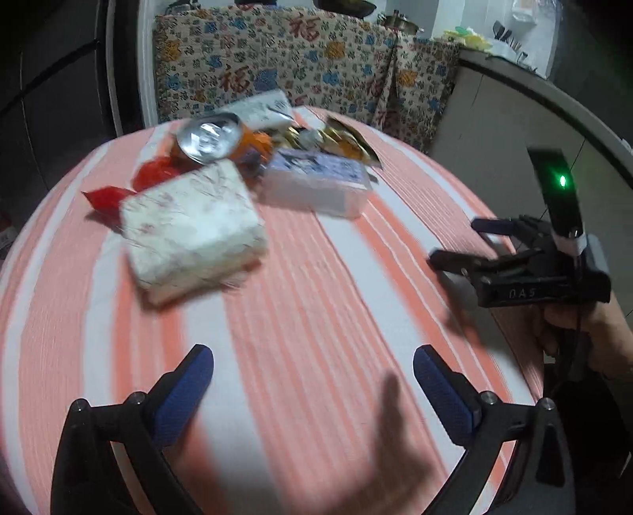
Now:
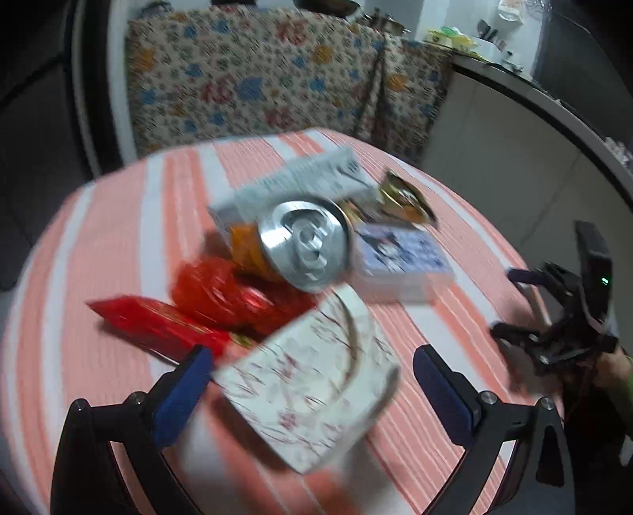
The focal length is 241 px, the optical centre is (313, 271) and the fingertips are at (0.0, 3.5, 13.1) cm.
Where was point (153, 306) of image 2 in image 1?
[121, 191]
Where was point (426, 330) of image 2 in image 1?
[336, 236]
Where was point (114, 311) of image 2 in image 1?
[99, 198]
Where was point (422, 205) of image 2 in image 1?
[361, 144]
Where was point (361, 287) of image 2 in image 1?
[270, 190]
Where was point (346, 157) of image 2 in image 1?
[275, 98]
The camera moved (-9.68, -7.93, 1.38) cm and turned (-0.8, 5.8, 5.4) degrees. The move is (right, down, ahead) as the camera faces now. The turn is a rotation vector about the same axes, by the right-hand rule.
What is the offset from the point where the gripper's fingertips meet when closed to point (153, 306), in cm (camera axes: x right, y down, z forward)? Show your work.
In image 1: (121, 191)
Lens distortion: too large to triangulate
Depth ≈ 12.3 cm
Right of the camera ≈ -9.8 cm
Down from the camera ≈ 2.1 cm
From the fingertips = (right, down, depth) - fingertips = (-9.8, 2.1, 12.3) - (0.0, 3.5, 13.1) = (-9.8, -1.4, -0.8) cm
Would the fingertips close on that exact spot? no
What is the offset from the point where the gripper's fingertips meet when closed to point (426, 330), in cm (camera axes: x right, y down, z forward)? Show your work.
In image 1: (336, 236)
Lens distortion: too large to triangulate
Depth ≈ 17.1 cm
Right of the camera ≈ 8.9 cm
Down from the camera ≈ 4.6 cm
From the fingertips = (right, down, depth) - fingertips = (8.9, 4.6, 17.1) - (0.0, 3.5, 13.1) = (8.9, 1.1, 4.0) cm
Would the fingertips close on that exact spot? no
